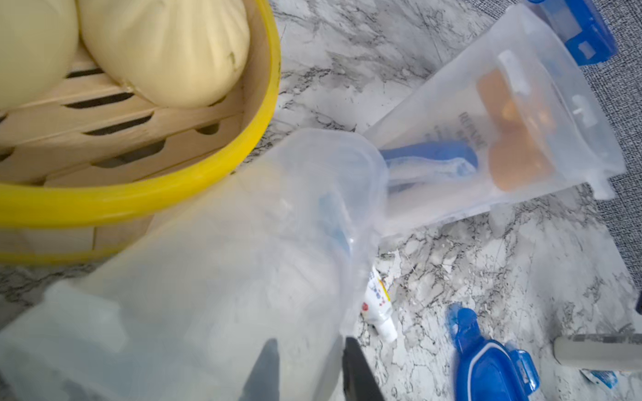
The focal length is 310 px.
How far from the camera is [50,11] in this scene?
9.6 centimetres

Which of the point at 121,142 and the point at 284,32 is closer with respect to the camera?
the point at 121,142

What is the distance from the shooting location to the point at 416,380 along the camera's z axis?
0.214 m

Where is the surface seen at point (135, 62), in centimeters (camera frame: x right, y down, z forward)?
(-7.5, -5.2, 11.7)

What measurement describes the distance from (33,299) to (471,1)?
2.431ft

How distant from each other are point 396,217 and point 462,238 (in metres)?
0.150

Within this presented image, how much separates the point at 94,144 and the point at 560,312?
1.519ft

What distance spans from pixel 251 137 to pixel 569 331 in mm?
428

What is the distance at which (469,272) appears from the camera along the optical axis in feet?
0.954

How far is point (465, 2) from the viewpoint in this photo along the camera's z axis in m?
0.550

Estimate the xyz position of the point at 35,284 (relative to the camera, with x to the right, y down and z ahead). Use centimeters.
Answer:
(-10.8, 3.0, 11.3)

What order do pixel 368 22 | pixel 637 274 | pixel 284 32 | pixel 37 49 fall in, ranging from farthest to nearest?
pixel 637 274 > pixel 368 22 > pixel 284 32 > pixel 37 49

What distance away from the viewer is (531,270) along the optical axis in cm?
36.4

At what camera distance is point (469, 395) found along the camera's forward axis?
0.745 ft

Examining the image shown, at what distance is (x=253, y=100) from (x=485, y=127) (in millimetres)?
103

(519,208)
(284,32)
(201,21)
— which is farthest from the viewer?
(519,208)

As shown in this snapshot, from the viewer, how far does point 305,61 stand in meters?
0.243

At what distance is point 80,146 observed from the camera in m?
0.115

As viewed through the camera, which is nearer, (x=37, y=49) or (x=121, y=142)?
(x=37, y=49)

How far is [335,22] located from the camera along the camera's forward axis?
287mm

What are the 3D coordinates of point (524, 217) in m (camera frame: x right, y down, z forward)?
(0.250, 0.017, 0.399)

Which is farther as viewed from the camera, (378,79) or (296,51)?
(378,79)

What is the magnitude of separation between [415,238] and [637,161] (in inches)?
25.13
